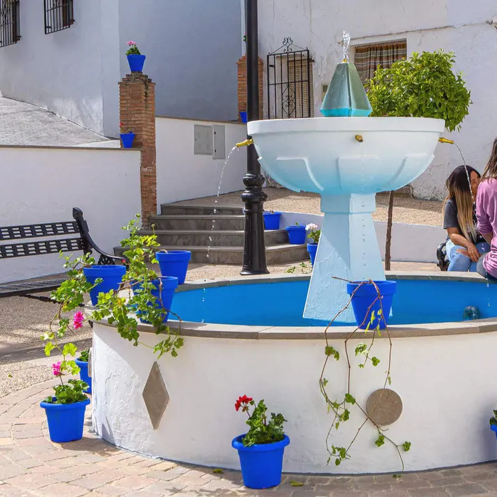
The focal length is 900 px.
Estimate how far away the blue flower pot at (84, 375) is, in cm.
552.3
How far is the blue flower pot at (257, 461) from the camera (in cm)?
391.0
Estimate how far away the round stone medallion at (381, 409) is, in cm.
414.8
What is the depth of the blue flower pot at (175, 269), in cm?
569.9
